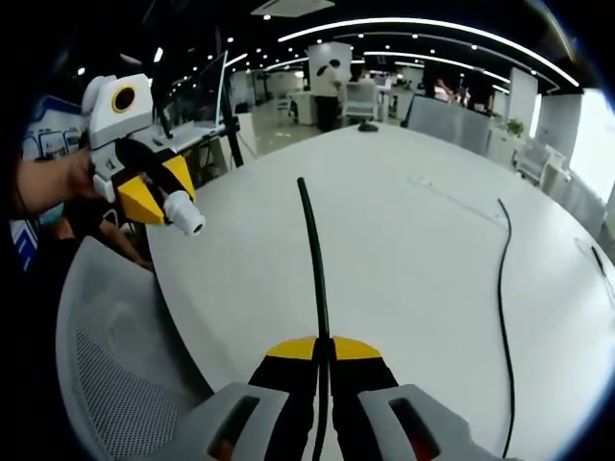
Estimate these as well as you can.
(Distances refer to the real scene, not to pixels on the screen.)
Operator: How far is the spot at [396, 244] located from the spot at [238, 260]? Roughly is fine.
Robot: The estimated distance from the spot at [238, 260] to the spot at [396, 244] is 26 cm.
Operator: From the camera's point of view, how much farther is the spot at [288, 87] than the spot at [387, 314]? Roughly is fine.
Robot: The difference in camera distance, the spot at [288, 87] minus the spot at [387, 314], is 415 cm.
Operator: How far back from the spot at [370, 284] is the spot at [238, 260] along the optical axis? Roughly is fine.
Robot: Behind the spot at [370, 284], at a greater camera distance, sits the spot at [238, 260], by 4 cm.
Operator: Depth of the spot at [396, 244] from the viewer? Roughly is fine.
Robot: In camera coordinates, the spot at [396, 244] has a depth of 32 cm.
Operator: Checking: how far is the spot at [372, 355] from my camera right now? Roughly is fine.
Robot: The z-distance from the camera to the spot at [372, 355] is 8 cm.
